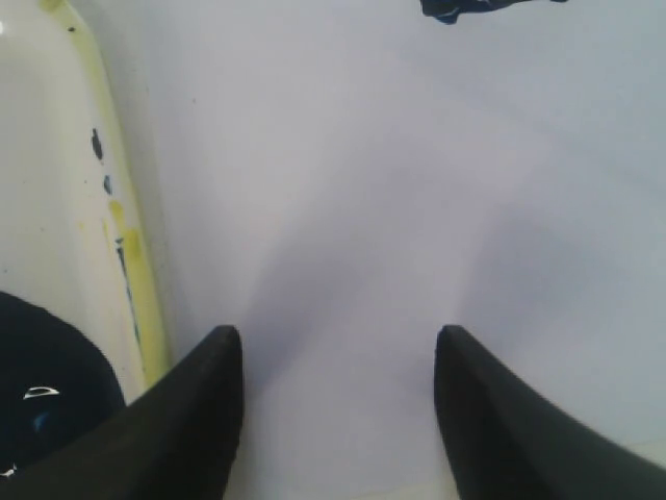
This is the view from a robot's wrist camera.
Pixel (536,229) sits 13.7 cm from the camera.
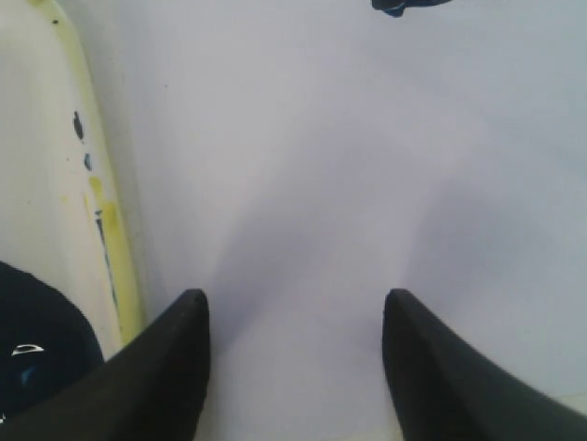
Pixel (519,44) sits 14.4 cm from the camera.
